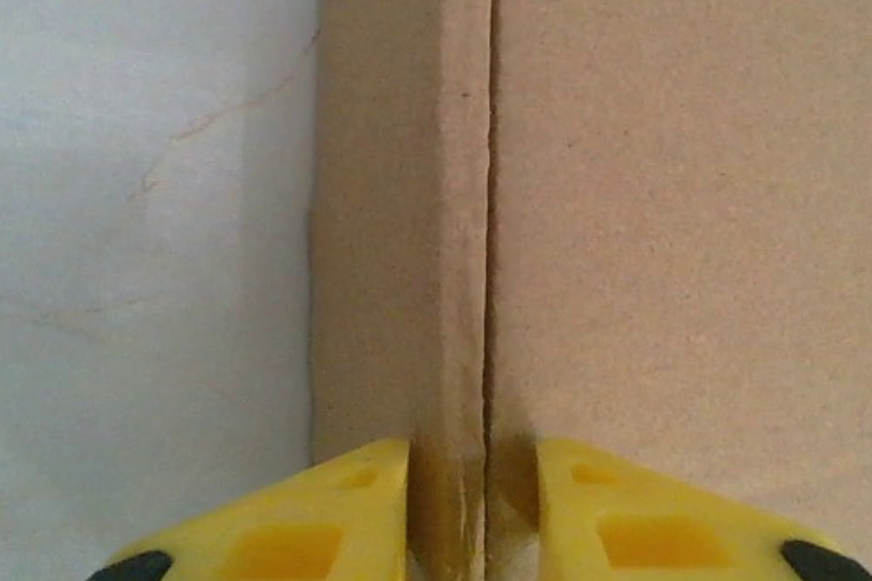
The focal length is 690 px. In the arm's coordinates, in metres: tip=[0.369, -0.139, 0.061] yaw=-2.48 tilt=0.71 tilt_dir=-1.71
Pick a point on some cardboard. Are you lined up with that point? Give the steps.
Cardboard: at (669, 158)
Where the gripper would land if lowered vertically: (474, 475)
Error right in the picture ≈ 0.033 m
Error up in the picture ≈ 0.044 m
Picture right, in the arm's axes = (cos(yaw), sin(yaw)) = (cos(-2.48), sin(-2.48)) = (-0.789, -0.614)
Picture up, in the arm's axes = (-sin(yaw), cos(yaw)) = (0.614, -0.789)
Move = error right × picture right + error up × picture up = 0.033 × (-0.789, -0.614) + 0.044 × (0.614, -0.789) = (0.001, -0.055) m
New position = tip + move = (0.369, -0.139) + (0.001, -0.055) = (0.370, -0.194) m
Length of the move = √(0.001² + (-0.055)²) = 0.055 m
Lined up (within 0.02 m)? 0.055 ≥ 0.02, so no
